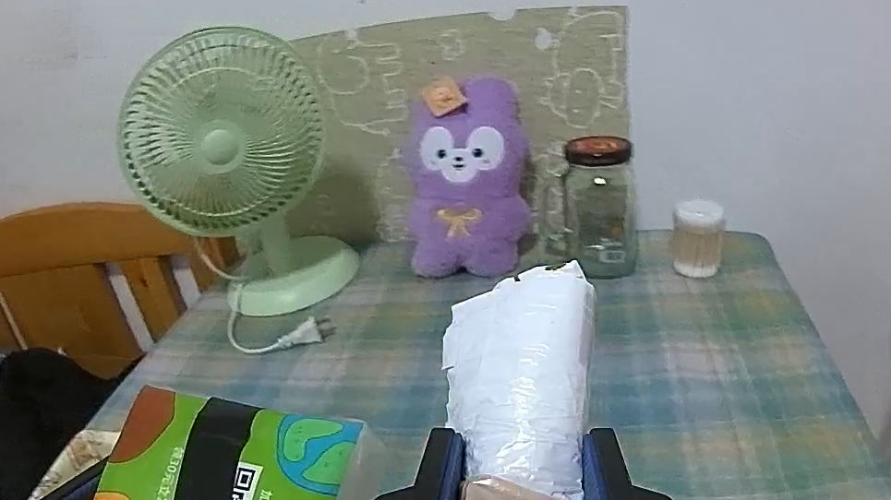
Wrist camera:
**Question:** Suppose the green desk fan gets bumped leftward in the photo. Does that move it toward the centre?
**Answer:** No

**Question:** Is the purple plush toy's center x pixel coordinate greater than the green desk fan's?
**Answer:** Yes

